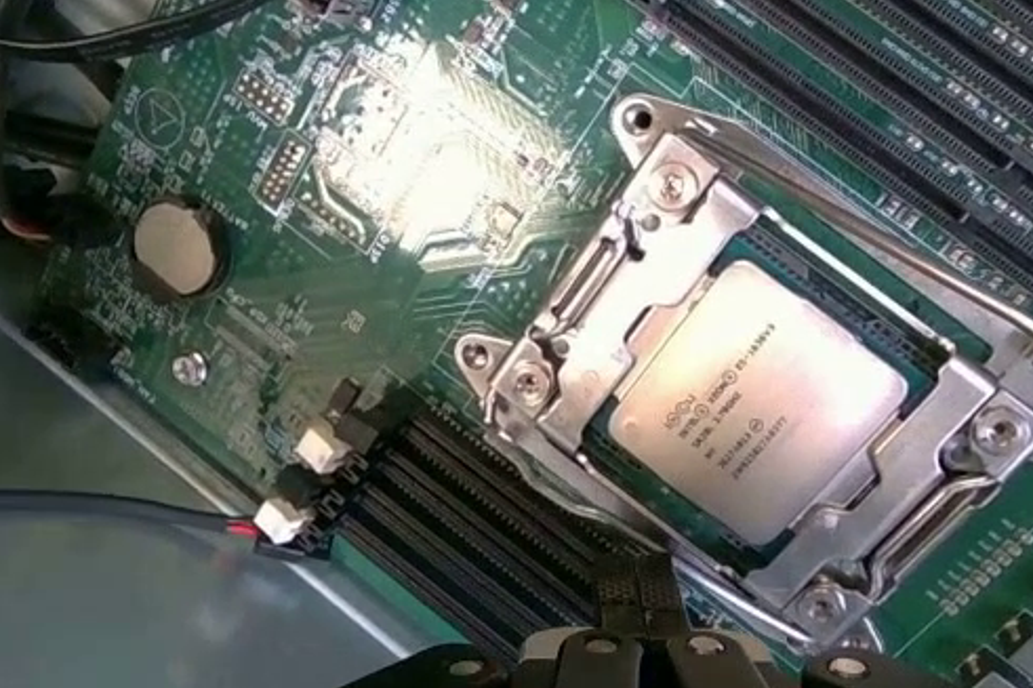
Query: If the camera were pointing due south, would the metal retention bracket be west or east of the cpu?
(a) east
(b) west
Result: a
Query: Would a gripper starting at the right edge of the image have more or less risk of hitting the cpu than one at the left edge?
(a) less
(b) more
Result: b
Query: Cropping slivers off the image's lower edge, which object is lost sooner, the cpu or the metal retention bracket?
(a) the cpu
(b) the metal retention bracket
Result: a
